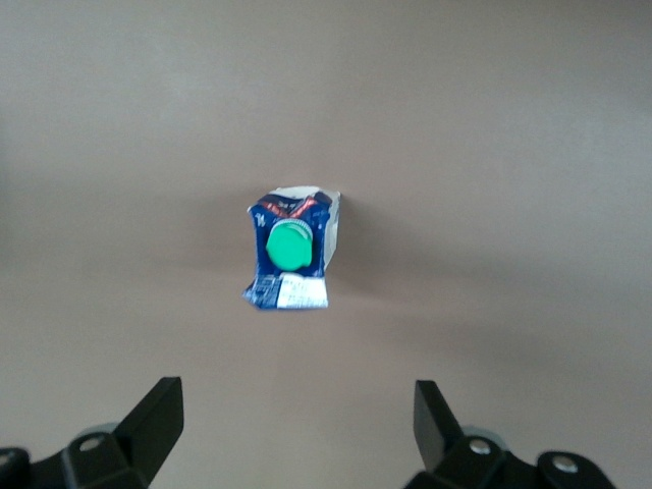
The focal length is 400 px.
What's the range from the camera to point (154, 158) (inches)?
18.0 inches.
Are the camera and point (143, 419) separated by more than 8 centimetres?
Yes.
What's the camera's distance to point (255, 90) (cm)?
43.6 centimetres.
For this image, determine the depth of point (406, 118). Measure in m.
0.436 metres.
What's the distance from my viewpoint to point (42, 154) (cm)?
46.2 centimetres.
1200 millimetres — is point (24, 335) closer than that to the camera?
Yes.
